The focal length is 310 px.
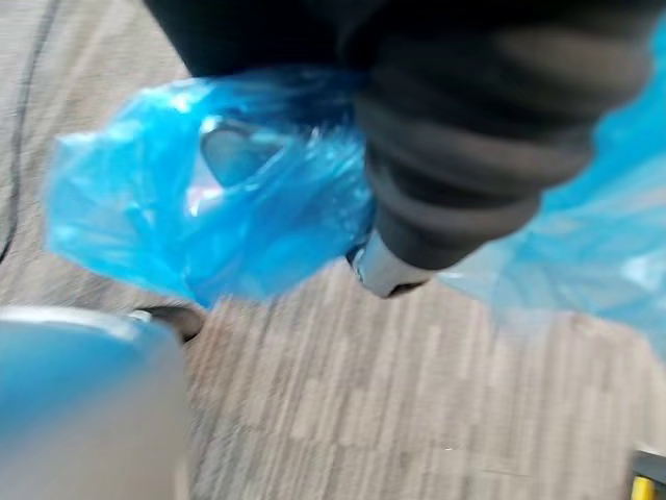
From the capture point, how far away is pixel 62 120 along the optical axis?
0.486 m

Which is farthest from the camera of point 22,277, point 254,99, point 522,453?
point 522,453

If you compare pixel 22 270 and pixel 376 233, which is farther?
pixel 22 270

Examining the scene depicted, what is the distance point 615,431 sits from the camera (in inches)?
41.20

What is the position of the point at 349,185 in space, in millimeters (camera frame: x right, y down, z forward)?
(2, -19, 84)

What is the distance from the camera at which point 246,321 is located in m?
0.552

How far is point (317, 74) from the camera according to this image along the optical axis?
0.071 meters

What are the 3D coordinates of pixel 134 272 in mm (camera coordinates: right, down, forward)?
(-56, 4, 85)

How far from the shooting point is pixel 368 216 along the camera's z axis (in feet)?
0.296

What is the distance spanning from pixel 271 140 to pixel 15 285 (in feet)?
1.940

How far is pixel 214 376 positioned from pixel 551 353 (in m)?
0.920

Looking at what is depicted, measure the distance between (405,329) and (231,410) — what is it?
379mm

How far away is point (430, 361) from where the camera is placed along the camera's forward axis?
716 millimetres

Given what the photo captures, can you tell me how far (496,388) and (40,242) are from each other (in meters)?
0.978

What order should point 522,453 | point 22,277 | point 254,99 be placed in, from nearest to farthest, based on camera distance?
point 254,99 < point 22,277 < point 522,453

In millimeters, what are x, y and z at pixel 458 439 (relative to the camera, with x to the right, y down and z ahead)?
(269, 420, 729)

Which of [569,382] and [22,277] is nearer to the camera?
[22,277]

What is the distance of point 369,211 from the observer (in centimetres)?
9.0

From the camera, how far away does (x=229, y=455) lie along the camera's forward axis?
52.2 cm

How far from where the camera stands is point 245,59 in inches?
2.71

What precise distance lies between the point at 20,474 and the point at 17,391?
0.037m

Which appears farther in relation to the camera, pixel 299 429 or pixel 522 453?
pixel 522 453
